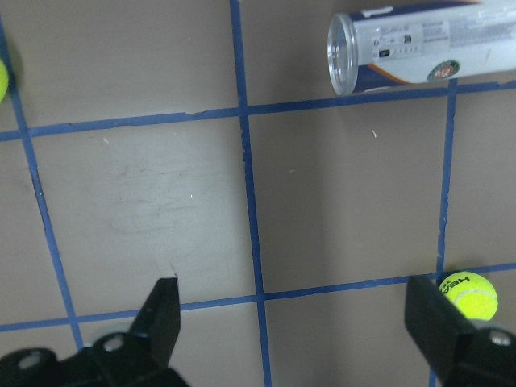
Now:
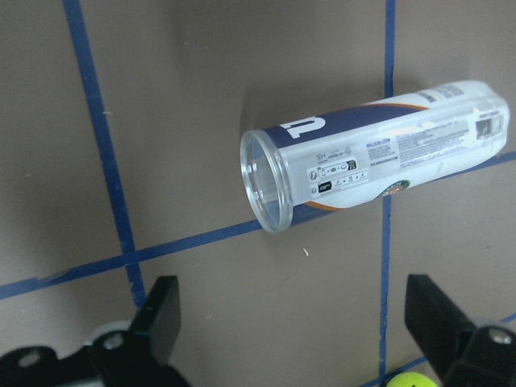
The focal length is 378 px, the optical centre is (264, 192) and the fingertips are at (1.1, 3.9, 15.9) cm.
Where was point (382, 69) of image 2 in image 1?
out of view
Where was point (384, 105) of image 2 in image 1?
[444, 1]
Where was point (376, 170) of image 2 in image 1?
[428, 46]
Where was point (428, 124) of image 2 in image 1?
[479, 14]
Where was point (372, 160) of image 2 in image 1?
[425, 37]
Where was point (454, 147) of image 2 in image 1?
[501, 36]
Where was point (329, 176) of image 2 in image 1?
[388, 45]
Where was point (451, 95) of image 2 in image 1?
out of view
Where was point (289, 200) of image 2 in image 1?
[356, 62]
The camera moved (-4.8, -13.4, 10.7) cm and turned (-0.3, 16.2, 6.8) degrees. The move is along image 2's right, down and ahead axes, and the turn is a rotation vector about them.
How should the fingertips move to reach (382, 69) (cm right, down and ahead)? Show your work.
Same point in image 1: out of view, so can't triangulate
Depth by eye ≈ 33.0 cm
Right of the camera = (x − centre x) × depth / focal length = (382 − 264) × 33.0 / 378 = 10.3 cm
Down from the camera = (y − centre y) × depth / focal length = (69 − 192) × 33.0 / 378 = -10.7 cm
From the fingertips = (right, down, depth) − fingertips = (10.3, -10.7, 33.0) − (1.1, 3.9, 15.9) = (9.2, -14.6, 17.1) cm
Between the fingers? no
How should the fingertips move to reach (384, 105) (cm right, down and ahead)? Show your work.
Same point in image 1: (444, 1)
Lens distortion: small
Corrected for the turn = (444, 1) rotated by (0.3, -16.2, -6.8) degrees = (305, 1)
Disparity in y = 1 − 105 = -104 px
Pixels from centre = 1 − 192 = -191 px
Depth = (focal length × move down − pixels from centre × move ahead) / disparity = (378 × (-13.4) − (-191) × 10.7) / (-104) = (-5065.2 − (-2043.7)) / (-104) = -3021.5 / (-104) = 29.1 cm
Right of the camera = (x − centre x) × depth / focal length = (384 − 264) × 29.1 / 378 = 9.2 cm
Down from the camera = (y − centre y) × depth / focal length = (105 − 192) × 29.1 / 378 = -6.7 cm
From the fingertips = (right, down, depth) − fingertips = (9.2, -6.7, 29.1) − (1.1, 3.9, 15.9) = (8.1, -10.6, 13.2) cm
Between the fingers? no
